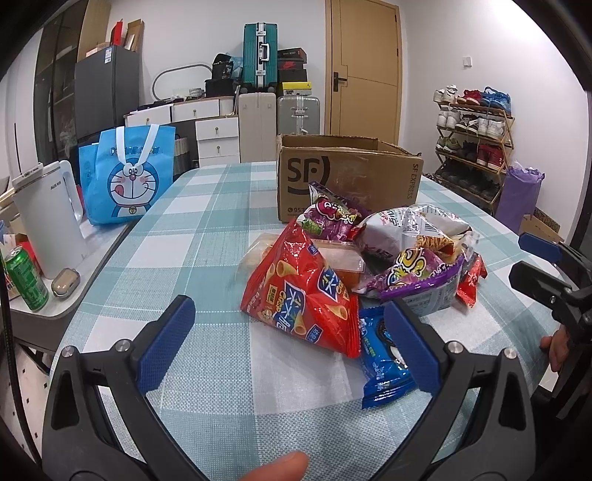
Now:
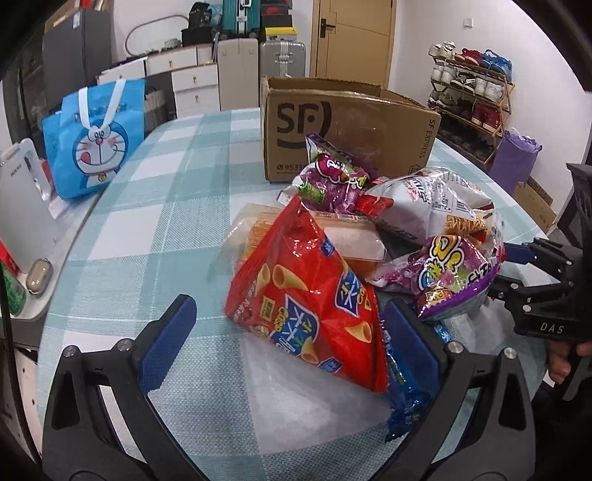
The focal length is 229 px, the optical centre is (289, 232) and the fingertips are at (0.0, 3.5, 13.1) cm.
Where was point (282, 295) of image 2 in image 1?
[282, 282]
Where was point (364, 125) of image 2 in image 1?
[357, 174]
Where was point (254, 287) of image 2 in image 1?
[263, 281]
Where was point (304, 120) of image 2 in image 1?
[308, 171]
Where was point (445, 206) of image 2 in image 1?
[415, 229]
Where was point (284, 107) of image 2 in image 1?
[292, 161]
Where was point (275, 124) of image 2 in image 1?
[286, 175]
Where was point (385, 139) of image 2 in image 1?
[374, 184]
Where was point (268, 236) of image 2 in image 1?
[274, 246]
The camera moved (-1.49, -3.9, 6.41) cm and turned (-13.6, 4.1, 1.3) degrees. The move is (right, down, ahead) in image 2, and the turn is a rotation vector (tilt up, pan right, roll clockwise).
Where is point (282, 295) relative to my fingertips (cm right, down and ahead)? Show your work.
Same point in image 1: (282, 282)
Lens distortion: small
Corrected for the turn = (282, 282) rotated by (13.6, -4.1, -1.3) degrees = (266, 227)
Parallax in y = 227 − 295 = -68 px
Pixels from centre = 227 − 232 = -5 px
Depth = (focal length × move down − pixels from centre × move ahead) / parallax = (229 × (-3.9) − (-5) × 6.41) / (-68) = (-893.1 − (-32.05)) / (-68) = -861.05 / (-68) = 12.7 cm
Right of the camera = (x − centre x) × depth / focal length = (282 − 289) × 12.7 / 229 = -0.4 cm
Down from the camera = (y − centre y) × depth / focal length = (295 − 232) × 12.7 / 229 = 3.5 cm
From the fingertips = (right, down, depth) − fingertips = (-0.4, 3.5, 12.7) − (0.0, 3.5, 13.1) = (-0.4, 0.0, -0.4) cm
Between the fingers? yes
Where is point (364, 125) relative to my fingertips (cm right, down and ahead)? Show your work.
Same point in image 1: (357, 174)
Lens distortion: too large to triangulate
Estimated depth ≈ 25.6 cm
Right of the camera ≈ 9.5 cm
Down from the camera ≈ -13.5 cm
From the fingertips = (right, down, depth) − fingertips = (9.5, -13.5, 25.6) − (0.0, 3.5, 13.1) = (9.5, -17.0, 12.5) cm
Between the fingers? no
